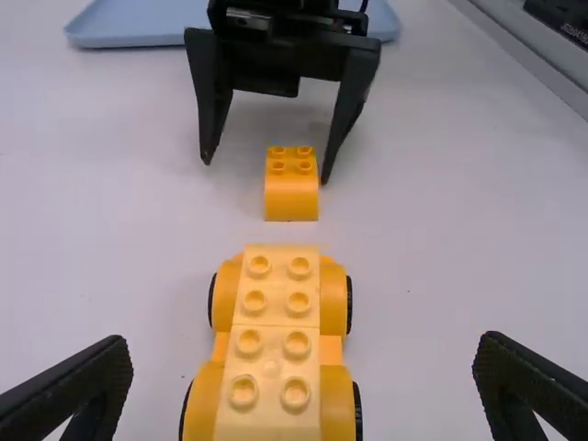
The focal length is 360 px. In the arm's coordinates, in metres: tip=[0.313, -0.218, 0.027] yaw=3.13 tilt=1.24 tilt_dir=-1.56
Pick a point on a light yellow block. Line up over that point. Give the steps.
Light yellow block: at (278, 294)
Going straight down, the gripper lands at: (308, 391)
Gap right in the image: about -0.011 m
Gap up in the image: about 0.036 m
Image right, in the arm's axes = (cos(yaw), sin(yaw)) = (cos(3.13), sin(3.13)) = (-1.000, 0.012)
Image up, in the arm's axes = (-sin(yaw), cos(yaw)) = (-0.012, -1.000)
Move = gap right * image right + gap up * image up = -0.011 * (-1.000, 0.012) + 0.036 * (-0.012, -1.000) = (0.011, -0.036) m
Target = tip + move = (0.313, -0.218) + (0.011, -0.036) = (0.324, -0.254) m
Length of the move = sqrt(0.011^2 + (-0.036)^2) = 0.038 m
Already lined up (within 0.02 m)? 0.038 >= 0.02, so no
